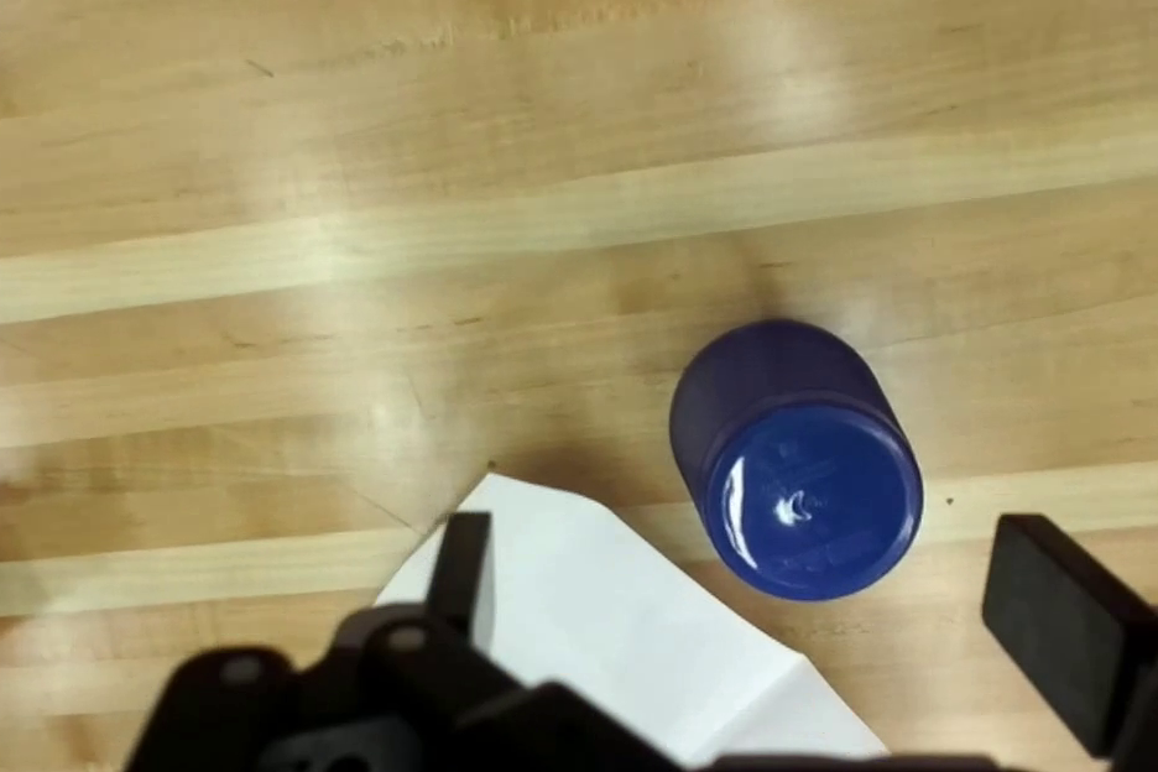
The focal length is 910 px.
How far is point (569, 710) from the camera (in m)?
0.093
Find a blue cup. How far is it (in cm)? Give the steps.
Position in the image: (809, 494)
Opposite edges: (695, 506), (894, 415)
Span in the image = sqrt((894 - 695)**2 + (506 - 415)**2) = 219 px
Real span ~ 5.9 cm
Distance = focal length * real span / span in the image = 910 * 5.9 / 219 = 24.5 cm
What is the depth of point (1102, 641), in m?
0.127
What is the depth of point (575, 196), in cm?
33.6
